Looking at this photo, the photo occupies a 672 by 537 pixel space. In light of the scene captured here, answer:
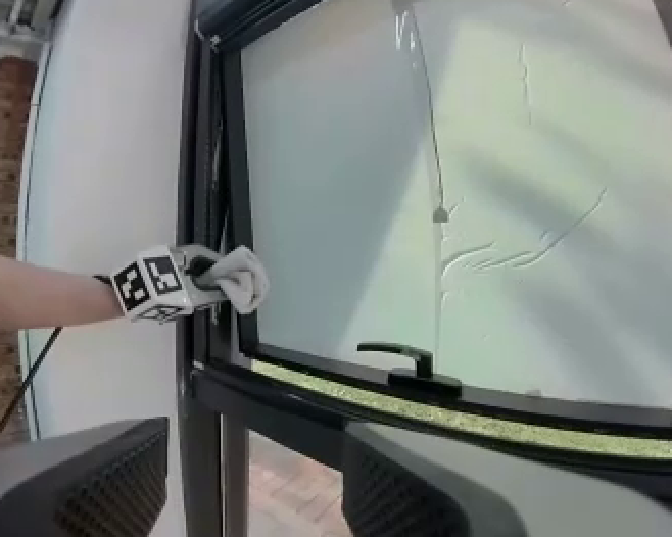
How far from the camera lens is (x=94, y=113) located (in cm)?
41.5

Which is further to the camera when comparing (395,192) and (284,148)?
(284,148)

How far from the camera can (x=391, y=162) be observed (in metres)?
0.48

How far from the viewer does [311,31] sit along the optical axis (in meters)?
0.52

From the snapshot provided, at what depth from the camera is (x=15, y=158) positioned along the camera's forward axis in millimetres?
965

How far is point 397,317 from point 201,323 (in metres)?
0.35

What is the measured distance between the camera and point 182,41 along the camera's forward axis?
0.56m

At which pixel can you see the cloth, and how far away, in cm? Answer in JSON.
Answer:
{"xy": [229, 278], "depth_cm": 44.7}

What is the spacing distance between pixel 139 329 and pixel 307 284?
1.076ft

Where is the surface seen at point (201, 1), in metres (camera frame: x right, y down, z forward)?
(-0.283, -0.652, 0.563)

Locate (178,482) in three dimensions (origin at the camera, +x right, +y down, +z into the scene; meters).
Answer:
(-0.328, 0.487, 0.544)

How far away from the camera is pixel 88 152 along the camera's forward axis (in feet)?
1.34

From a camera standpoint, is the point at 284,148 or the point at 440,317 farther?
the point at 284,148

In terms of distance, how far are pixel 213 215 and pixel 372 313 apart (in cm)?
35.0

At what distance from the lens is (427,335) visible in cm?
47.1

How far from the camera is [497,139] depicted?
39.9 centimetres

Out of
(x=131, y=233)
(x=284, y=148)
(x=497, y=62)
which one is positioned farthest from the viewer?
(x=284, y=148)

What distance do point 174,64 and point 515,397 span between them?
0.87m
